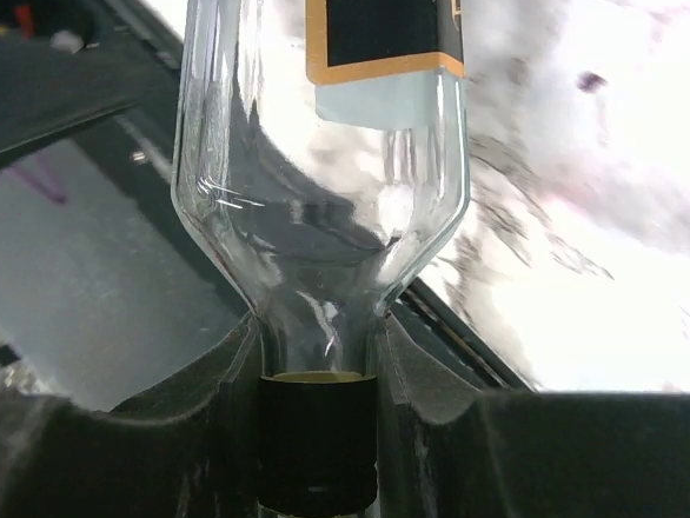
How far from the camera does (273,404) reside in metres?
0.110

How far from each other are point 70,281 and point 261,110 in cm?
47.4

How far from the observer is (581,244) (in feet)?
0.781

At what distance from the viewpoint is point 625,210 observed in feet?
0.730

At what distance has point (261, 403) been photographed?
0.372ft

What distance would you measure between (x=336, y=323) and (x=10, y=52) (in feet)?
0.450

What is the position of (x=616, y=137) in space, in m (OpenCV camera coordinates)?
(0.128, -0.057, 0.214)

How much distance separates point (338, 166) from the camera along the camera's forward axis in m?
0.123

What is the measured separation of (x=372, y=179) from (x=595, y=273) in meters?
0.172

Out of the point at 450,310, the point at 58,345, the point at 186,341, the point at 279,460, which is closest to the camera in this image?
the point at 279,460

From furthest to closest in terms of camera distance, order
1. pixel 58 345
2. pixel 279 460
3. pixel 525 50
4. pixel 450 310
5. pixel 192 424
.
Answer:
pixel 58 345 > pixel 450 310 > pixel 525 50 > pixel 279 460 > pixel 192 424

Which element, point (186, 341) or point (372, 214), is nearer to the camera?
point (372, 214)

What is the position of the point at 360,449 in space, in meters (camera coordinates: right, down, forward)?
(0.004, 0.045, 0.109)

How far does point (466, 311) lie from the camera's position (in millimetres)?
283

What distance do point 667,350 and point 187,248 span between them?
0.337 m

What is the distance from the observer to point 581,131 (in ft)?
0.723

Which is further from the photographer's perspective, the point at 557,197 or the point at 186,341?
the point at 186,341

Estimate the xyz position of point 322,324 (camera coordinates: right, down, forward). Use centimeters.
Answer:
(-0.6, 1.7, 12.1)

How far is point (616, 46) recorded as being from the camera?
202mm

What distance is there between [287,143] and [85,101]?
0.229 ft

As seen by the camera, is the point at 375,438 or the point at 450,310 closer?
the point at 375,438

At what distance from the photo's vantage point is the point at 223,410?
82 mm

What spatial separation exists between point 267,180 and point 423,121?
0.044m
